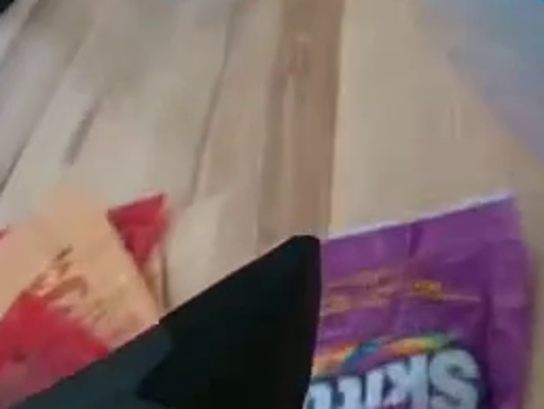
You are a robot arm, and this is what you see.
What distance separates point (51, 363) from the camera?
approximately 19.3 centimetres
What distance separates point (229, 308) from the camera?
approximately 8.2 centimetres
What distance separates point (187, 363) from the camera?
approximately 6.9 centimetres
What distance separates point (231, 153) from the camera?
approximately 25.7 centimetres
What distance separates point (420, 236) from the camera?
approximately 16.1 centimetres
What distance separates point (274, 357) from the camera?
approximately 8.4 centimetres
